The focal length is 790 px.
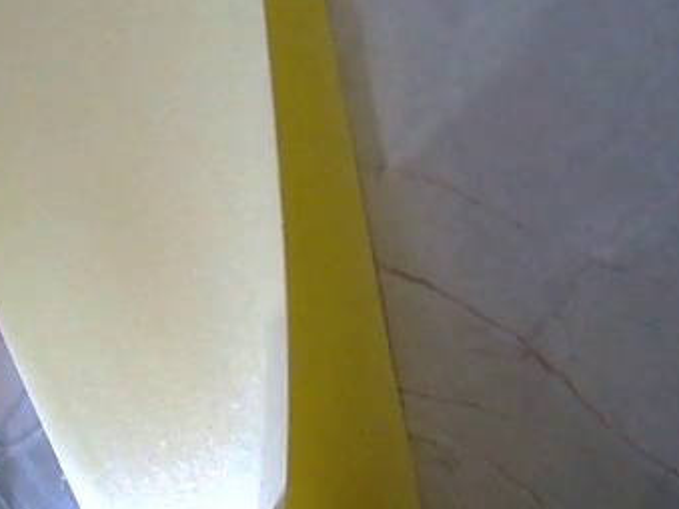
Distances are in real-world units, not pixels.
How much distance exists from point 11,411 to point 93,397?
0.113m

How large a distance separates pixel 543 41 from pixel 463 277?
1.8 cm

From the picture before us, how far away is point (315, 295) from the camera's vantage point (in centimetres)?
6.9

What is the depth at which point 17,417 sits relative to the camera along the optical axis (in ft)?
0.725

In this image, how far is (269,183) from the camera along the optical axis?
0.069 m

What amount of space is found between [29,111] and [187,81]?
0.041 m

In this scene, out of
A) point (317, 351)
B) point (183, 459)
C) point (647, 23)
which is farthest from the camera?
point (183, 459)

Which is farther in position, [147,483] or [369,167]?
[147,483]

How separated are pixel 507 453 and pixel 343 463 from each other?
20 mm

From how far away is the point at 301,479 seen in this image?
0.081 m

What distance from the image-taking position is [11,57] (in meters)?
0.100

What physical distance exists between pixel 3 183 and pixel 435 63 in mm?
90

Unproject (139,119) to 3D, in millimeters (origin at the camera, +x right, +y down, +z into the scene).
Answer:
(-21, -14, 81)

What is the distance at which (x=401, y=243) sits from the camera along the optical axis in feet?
0.203

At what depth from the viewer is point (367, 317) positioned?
0.222ft

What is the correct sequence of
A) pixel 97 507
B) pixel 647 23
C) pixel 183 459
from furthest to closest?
pixel 97 507 → pixel 183 459 → pixel 647 23

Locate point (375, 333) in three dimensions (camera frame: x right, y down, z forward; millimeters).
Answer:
(3, 7, 68)

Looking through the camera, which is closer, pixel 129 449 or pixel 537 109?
pixel 537 109

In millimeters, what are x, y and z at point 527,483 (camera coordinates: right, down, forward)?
(14, 18, 61)

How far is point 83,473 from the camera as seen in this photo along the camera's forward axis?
151 mm

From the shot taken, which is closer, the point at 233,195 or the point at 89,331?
the point at 233,195

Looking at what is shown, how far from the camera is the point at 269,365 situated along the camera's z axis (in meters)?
0.081
